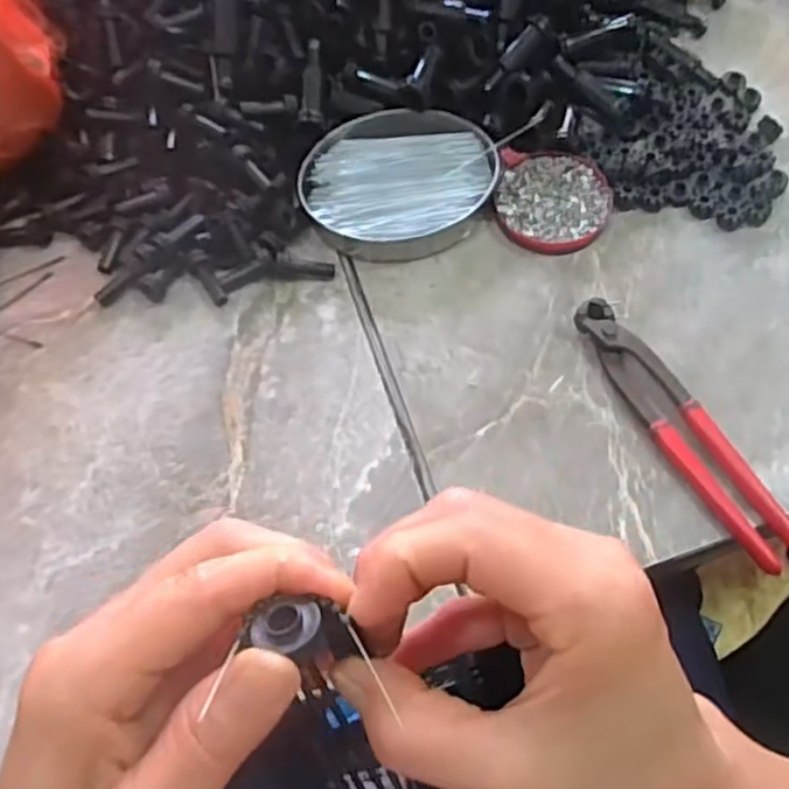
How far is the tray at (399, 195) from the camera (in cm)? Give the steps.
Edge pixels: (297, 185), (496, 185)
Actual size ≈ 14.0 cm
Apparent size = 496 − 297 = 199 px
Focal length ≈ 770 px
Depth = focal length × actual size / apparent size = 770 × 14.0 / 199 = 54.2 cm
